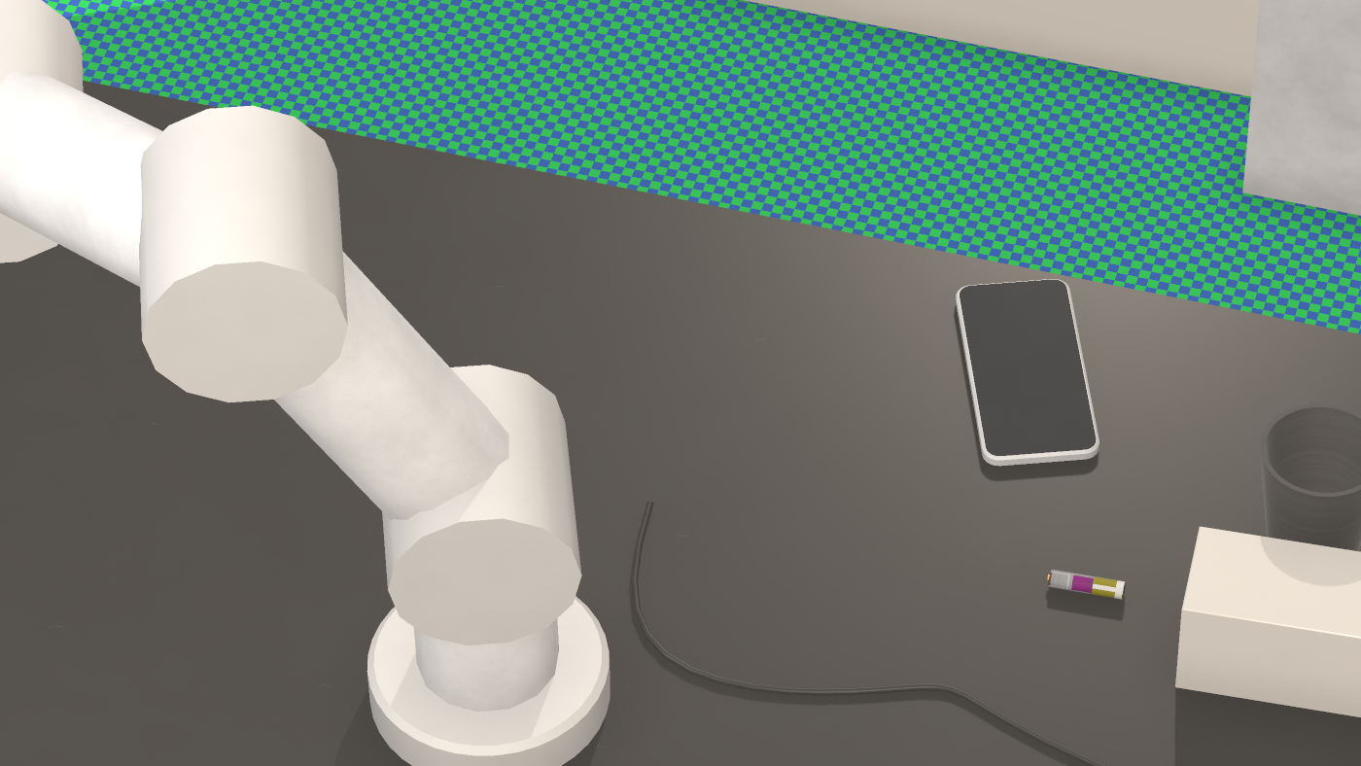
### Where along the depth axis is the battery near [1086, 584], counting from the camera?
3.07 m

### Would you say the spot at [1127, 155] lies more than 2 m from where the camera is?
yes

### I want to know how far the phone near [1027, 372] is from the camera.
3.18 m

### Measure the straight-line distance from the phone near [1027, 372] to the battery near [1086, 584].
0.17 m

